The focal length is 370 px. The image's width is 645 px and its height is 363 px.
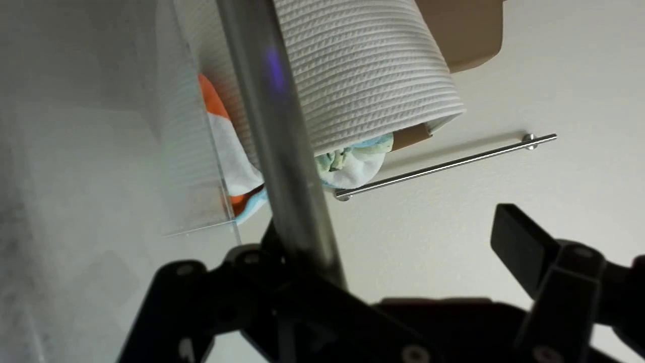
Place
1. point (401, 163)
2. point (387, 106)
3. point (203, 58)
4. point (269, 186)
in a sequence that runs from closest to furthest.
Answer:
1. point (269, 186)
2. point (387, 106)
3. point (203, 58)
4. point (401, 163)

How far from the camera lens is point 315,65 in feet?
1.37

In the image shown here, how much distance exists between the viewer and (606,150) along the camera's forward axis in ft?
3.74

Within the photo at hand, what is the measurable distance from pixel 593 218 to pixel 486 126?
451 millimetres

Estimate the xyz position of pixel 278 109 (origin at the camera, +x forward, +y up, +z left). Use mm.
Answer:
(118, 23, 15)

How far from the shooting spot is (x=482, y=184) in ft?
3.58

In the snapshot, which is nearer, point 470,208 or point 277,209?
point 277,209

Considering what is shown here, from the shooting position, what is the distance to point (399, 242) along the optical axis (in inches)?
41.61

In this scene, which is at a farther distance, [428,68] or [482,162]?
[482,162]

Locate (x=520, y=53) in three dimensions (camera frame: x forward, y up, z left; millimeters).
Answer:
(1101, 385, -582)

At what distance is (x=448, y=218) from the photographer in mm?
1077

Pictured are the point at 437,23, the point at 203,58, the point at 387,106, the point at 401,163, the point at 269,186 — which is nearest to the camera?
the point at 269,186

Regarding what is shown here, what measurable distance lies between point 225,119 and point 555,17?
114.0 centimetres

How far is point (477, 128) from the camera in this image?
1.08 m

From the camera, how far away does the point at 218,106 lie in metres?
0.45

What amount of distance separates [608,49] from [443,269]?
0.85 m

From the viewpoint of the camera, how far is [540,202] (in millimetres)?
1117

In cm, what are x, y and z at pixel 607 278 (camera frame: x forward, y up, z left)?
(11.2, -2.9, -8.5)

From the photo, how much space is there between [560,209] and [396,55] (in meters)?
0.96

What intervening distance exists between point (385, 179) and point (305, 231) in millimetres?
889

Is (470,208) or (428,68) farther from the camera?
(470,208)

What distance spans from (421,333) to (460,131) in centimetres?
107.3

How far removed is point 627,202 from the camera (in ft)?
3.77
